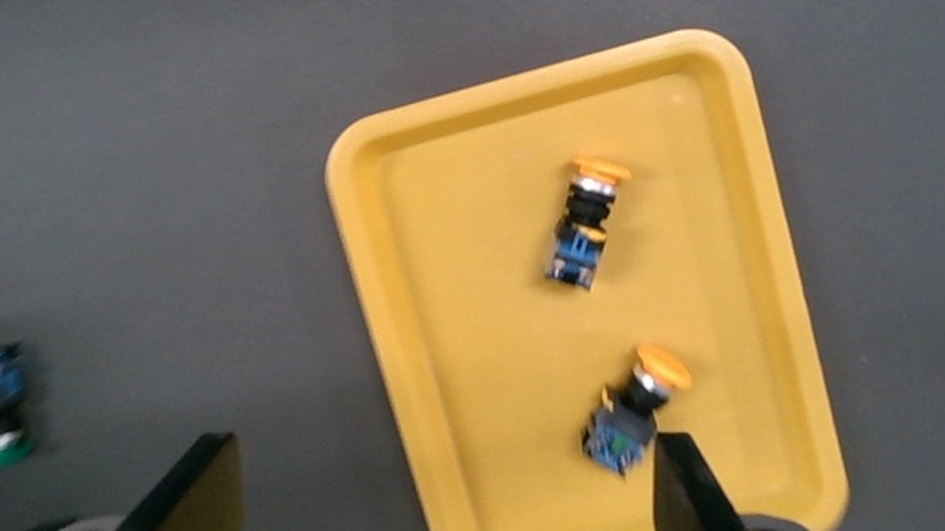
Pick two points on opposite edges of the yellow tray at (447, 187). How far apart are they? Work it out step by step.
True span ≈ 26.9 cm
Opposite edges: (386, 382), (796, 270)
Apparent span = √((796 − 386)² + (382 − 270)²) = 425 px
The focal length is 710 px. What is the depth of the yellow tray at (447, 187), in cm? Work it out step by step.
Depth = focal length × true span / apparent span = 710 × 26.9 / 425 = 44.9 cm
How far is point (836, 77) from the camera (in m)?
0.446
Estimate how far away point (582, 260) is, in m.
0.426
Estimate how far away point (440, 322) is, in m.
0.474
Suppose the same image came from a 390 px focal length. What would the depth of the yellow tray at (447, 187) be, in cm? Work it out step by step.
Depth = focal length × true span / apparent span = 390 × 26.9 / 425 = 24.7 cm
